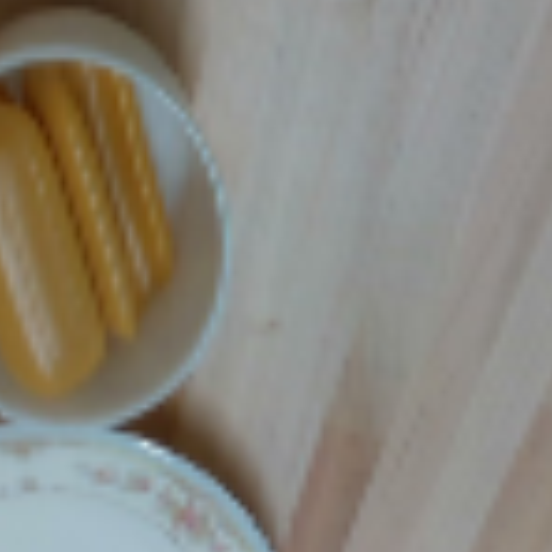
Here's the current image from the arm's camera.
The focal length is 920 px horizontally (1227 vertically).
Let me know the depth of the spot at (x=18, y=160). (Unit: millimeters) Leave out the unit.
300
Tell me whether the spot at (x=369, y=346) is closer to the camera than the spot at (x=272, y=55). Answer yes or no.
No
At what distance from the camera does the spot at (x=421, y=123) appear, in millimeters? Leave out the unit.
358
Determine the distance from the spot at (x=369, y=346) to the spot at (x=384, y=361). (Unit: millimeters) Leave out the unit.
10
How far off is the spot at (x=466, y=518) from whoever took this picture, in millimeters? Leave out the unit.
452
What's the camera's distance to the spot at (x=384, y=361), in millimeters? Leave out the unit.
409
